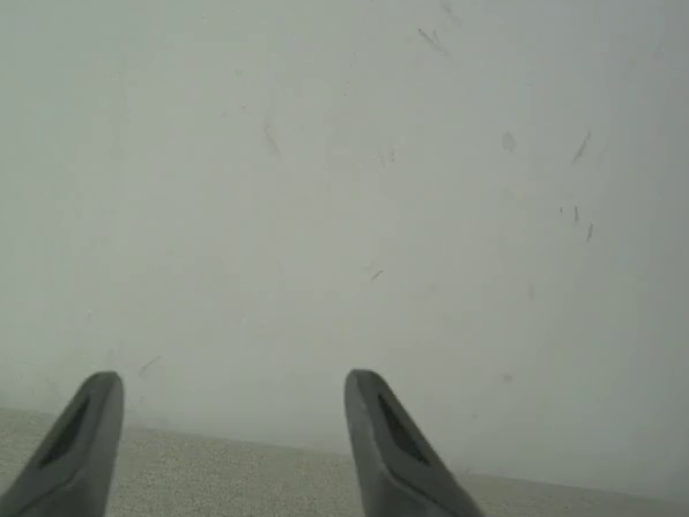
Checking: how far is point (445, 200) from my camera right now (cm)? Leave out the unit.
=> 52.5
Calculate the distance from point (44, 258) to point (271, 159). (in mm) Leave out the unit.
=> 226
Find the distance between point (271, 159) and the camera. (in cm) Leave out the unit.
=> 49.5
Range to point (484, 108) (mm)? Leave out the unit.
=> 509
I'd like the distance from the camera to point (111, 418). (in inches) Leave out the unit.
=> 3.5
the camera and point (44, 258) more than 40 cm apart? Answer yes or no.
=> yes
